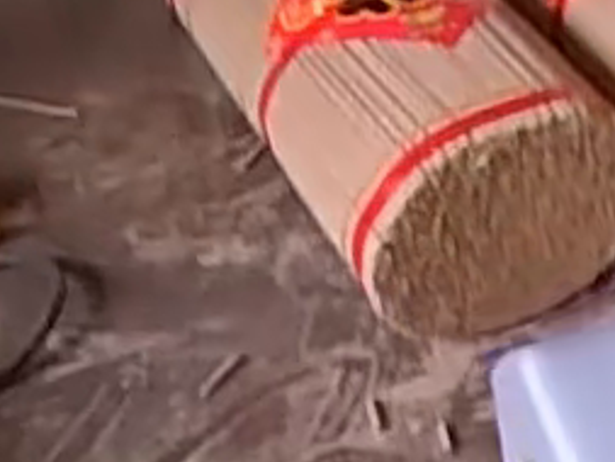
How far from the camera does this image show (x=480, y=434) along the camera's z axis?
2.209 ft

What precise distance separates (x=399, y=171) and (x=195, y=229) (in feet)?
0.634

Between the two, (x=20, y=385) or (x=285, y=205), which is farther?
(x=285, y=205)

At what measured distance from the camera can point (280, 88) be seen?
0.757 meters

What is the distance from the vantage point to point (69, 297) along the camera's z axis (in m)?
0.796

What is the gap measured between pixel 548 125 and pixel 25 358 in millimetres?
289

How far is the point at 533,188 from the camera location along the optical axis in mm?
686

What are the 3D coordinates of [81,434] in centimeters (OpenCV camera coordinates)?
(-10.6, 9.6, 71.3)

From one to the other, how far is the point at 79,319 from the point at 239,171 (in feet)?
0.480

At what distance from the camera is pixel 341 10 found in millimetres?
770

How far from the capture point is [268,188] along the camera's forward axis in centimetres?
85.0

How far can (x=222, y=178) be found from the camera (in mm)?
885

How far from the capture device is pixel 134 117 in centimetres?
91.1

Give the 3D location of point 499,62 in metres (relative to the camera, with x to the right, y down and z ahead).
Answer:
(0.093, -0.081, 0.723)

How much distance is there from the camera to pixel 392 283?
2.263 feet

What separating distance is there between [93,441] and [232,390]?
69 mm

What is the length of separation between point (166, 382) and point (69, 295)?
0.097 meters

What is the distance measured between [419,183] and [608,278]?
13.7 cm

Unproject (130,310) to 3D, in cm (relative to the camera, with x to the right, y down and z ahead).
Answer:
(-9.2, 4.2, 79.0)
